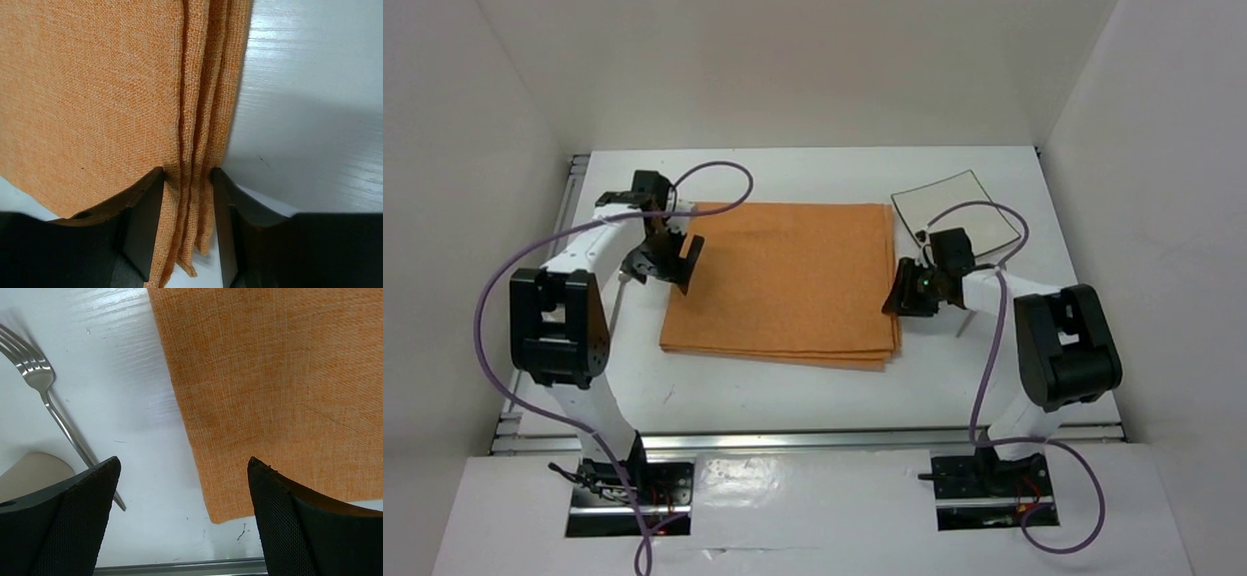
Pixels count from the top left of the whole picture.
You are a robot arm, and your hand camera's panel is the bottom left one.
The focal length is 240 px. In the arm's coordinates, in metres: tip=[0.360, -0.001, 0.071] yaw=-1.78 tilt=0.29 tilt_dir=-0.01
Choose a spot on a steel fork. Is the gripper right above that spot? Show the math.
Steel fork: at (46, 396)
Spot straight below the gripper: (186, 428)
Offset right in the image ≈ -0.118 m
Offset up in the image ≈ 0.015 m
Image right, in the arm's axes = (cos(yaw), sin(yaw)) = (cos(-1.78), sin(-1.78)) = (-0.208, -0.978)
Image up, in the arm's axes = (-sin(yaw), cos(yaw)) = (0.978, -0.208)
Move = offset right × image right + offset up × image up = -0.118 × (-0.208, -0.978) + 0.015 × (0.978, -0.208) = (0.039, 0.112) m
Target = tip + move = (0.360, -0.001) + (0.039, 0.112) = (0.399, 0.111) m
Length of the move = √(0.039² + 0.112²) = 0.119 m
Lined up (within 0.02 m)? 0.119 ≥ 0.02, so no
